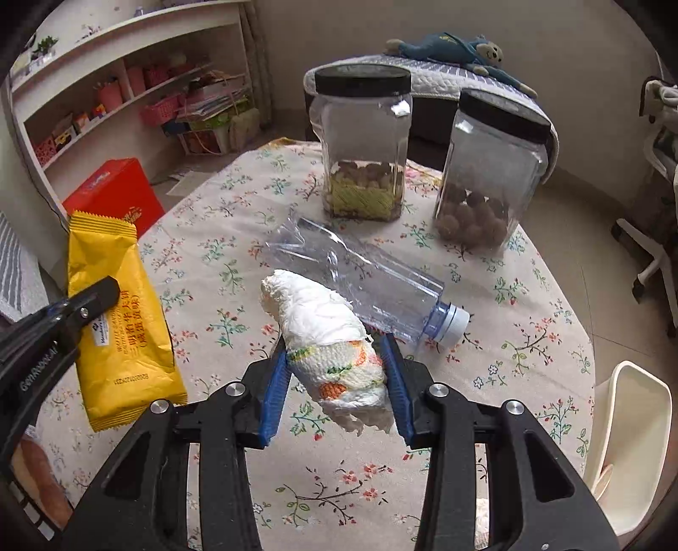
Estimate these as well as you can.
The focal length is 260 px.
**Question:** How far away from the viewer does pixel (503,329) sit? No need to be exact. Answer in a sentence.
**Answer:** The z-distance from the camera to pixel (503,329) is 204 mm.

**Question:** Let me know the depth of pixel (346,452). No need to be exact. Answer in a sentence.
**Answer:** Pixel (346,452) lies at roughly 156 mm from the camera.

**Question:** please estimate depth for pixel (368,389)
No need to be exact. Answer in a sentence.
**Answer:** From the viewpoint of this photo, pixel (368,389) is 95 mm away.

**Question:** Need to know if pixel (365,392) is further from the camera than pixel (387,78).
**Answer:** no

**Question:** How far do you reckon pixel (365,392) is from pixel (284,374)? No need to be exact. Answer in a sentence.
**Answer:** The Euclidean distance from pixel (365,392) to pixel (284,374) measures 32 mm.

